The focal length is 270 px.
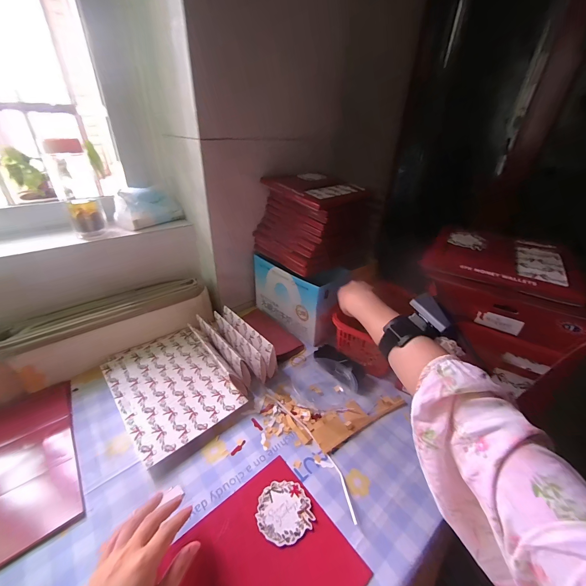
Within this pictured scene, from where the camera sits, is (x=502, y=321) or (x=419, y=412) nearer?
(x=419, y=412)

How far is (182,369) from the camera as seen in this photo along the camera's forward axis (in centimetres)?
55.0

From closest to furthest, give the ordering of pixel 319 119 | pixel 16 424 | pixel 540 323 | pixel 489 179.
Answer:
pixel 540 323 < pixel 319 119 < pixel 16 424 < pixel 489 179

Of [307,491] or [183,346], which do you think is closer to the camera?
[307,491]

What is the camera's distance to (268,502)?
0.372 m

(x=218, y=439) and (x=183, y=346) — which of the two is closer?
(x=218, y=439)

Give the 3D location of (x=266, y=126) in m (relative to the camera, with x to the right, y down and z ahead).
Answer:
(-0.060, -0.378, 0.626)

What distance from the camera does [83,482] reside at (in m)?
0.385

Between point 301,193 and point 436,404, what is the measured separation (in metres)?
0.433

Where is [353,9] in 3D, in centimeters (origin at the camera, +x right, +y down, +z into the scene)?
(25.4, -119.1, 115.7)

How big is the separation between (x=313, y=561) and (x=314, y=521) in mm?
37

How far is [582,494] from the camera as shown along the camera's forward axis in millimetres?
203

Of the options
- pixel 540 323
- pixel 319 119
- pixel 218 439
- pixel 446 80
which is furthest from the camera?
pixel 446 80

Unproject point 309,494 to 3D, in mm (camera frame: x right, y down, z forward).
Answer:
(23, 281, 383)

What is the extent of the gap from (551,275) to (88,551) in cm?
69.4

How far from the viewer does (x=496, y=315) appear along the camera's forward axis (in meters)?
0.398

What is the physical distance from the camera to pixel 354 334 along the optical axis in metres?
0.538

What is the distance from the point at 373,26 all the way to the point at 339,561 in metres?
1.688

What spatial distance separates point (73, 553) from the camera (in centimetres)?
32.5

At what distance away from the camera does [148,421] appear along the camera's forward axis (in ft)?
1.488

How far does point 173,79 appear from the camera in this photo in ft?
1.673

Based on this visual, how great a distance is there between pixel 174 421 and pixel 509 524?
0.437 metres

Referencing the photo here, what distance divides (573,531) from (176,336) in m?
0.643
